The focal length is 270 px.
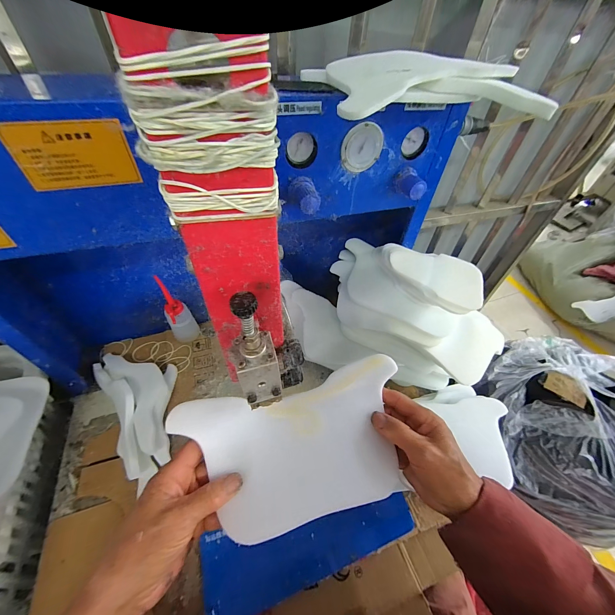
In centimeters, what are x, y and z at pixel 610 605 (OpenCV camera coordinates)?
(23.7, 23.4, 21.6)

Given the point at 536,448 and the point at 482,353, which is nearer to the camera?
the point at 482,353

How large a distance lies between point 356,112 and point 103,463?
2.000 ft

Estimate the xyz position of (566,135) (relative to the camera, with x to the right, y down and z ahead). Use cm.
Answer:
(57.3, -38.1, 60.8)

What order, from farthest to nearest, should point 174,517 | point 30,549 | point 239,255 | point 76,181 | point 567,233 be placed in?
point 567,233 > point 30,549 > point 76,181 > point 174,517 > point 239,255

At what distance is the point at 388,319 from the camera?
44.5 cm

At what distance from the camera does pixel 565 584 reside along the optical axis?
0.222 meters

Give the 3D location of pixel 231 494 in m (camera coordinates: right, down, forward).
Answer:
(-0.073, 0.178, 0.262)

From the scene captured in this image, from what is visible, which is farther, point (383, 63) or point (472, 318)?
point (472, 318)

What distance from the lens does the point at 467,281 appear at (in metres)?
0.433

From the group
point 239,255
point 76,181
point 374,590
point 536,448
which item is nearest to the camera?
point 239,255

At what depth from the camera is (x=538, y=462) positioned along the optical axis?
2.135 feet

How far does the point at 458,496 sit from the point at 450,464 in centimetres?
2.8

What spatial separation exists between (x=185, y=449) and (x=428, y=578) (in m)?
0.391

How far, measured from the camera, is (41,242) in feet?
1.039

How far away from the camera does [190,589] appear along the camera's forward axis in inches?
13.99

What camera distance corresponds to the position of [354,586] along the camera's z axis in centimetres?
37.2

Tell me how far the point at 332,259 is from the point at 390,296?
196 millimetres

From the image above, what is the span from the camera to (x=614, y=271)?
1439 mm

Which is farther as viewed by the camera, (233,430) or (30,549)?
(30,549)

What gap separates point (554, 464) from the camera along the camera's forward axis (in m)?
0.634

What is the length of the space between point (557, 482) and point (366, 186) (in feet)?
2.584

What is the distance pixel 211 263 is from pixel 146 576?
24.4cm
